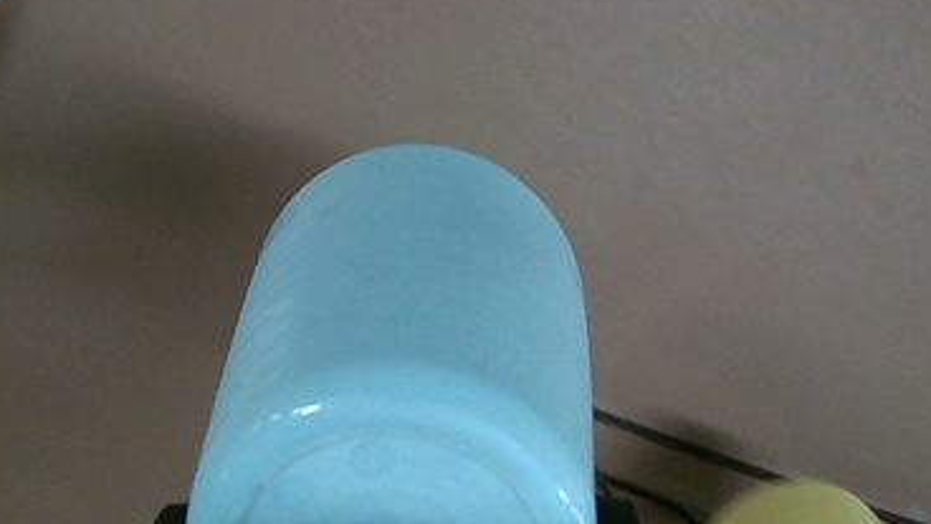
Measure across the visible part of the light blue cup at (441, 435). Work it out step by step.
Actual size: about 5.4 cm
Endpoints: (208, 435), (590, 435)
Size in the image = 590 - 208 = 382 px
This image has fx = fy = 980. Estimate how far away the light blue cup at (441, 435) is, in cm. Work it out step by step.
Distance = focal length * actual size / size in the image = 980 * 5.4 / 382 = 13.9 cm
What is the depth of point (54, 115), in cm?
40.0
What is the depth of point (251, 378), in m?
0.141
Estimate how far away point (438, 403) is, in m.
0.129
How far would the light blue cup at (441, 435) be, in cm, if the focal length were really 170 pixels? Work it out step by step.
Distance = focal length * actual size / size in the image = 170 * 5.4 / 382 = 2.4 cm
